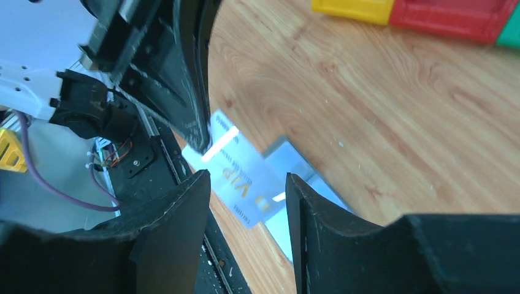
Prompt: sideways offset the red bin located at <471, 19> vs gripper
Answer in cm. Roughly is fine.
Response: 25 centimetres right, approximately.

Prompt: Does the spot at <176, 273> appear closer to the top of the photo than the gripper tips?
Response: No.

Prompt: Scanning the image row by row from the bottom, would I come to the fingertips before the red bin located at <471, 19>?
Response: Yes.

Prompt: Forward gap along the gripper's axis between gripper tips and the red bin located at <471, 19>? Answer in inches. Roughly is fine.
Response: That'd be 9 inches.

